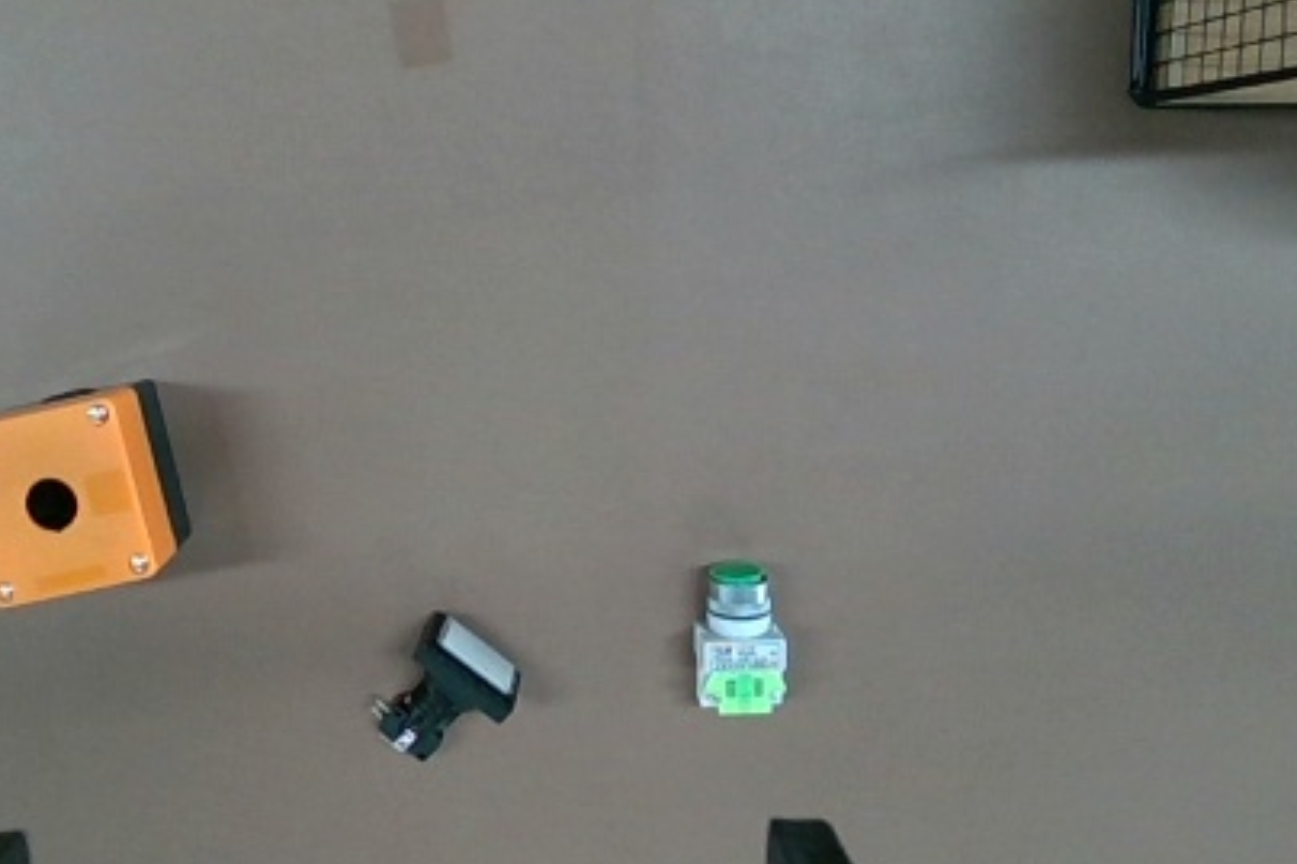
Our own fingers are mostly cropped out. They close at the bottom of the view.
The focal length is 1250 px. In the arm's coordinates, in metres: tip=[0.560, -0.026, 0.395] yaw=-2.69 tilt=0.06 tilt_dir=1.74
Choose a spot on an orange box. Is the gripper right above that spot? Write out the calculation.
Orange box: pixel (56, 502)
Where the gripper would land: (478, 392)
Offset right in the image: about -0.175 m
Offset up in the image: about -0.035 m
Image right, in the arm's axes = (cos(yaw), sin(yaw)) = (cos(-2.69), sin(-2.69)) = (-0.900, -0.436)
Image up, in the arm's axes = (-sin(yaw), cos(yaw)) = (0.436, -0.900)
Move = offset right * image right + offset up * image up = -0.175 * (-0.900, -0.436) + (-0.035) * (0.436, -0.900) = (0.142, 0.108) m
Goal = tip + move = (0.560, -0.026) + (0.142, 0.108) = (0.702, 0.082) m
Length of the move = sqrt(0.142^2 + 0.108^2) = 0.178 m
Lined up (within 0.02 m)? 0.178 >= 0.02, so no
